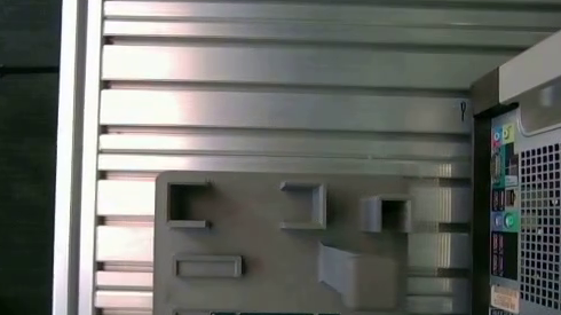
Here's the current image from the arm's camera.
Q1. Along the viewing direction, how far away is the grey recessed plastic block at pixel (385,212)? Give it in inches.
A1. 15.1

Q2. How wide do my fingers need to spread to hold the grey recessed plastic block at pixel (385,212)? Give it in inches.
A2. 1.6

